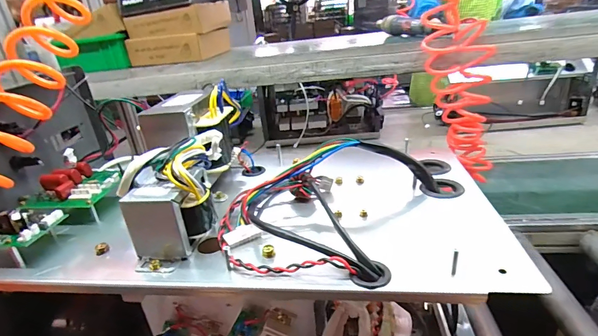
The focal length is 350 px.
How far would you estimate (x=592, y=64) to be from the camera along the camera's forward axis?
1.203 metres

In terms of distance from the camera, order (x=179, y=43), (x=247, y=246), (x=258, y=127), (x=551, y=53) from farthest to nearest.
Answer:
(x=258, y=127) → (x=179, y=43) → (x=551, y=53) → (x=247, y=246)

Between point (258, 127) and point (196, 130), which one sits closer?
point (196, 130)

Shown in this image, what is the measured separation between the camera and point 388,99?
1833 millimetres

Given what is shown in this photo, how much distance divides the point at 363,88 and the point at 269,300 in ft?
3.700

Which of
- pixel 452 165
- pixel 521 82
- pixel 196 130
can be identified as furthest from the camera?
pixel 521 82

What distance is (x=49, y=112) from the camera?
35.9 centimetres

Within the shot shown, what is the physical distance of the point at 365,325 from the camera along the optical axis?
0.314 meters

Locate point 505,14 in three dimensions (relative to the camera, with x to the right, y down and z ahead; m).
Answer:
(0.875, -0.652, 1.562)

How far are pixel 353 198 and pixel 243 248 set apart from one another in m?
0.144

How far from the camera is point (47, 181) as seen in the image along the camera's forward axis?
37.7 cm

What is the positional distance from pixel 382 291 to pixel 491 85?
1276mm

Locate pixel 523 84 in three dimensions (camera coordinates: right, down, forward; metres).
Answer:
(0.765, -0.285, 1.246)

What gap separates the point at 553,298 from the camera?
24.24 inches

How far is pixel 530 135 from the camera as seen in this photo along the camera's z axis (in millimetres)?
1206

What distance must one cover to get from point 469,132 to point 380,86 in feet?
4.225

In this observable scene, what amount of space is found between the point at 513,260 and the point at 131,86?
0.794 meters

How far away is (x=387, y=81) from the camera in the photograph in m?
1.817

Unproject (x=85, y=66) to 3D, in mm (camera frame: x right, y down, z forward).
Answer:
(-437, -208, 722)

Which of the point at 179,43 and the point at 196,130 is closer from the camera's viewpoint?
the point at 196,130

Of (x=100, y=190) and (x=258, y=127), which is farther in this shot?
(x=258, y=127)

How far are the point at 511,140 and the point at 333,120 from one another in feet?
1.964

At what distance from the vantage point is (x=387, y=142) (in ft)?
4.432
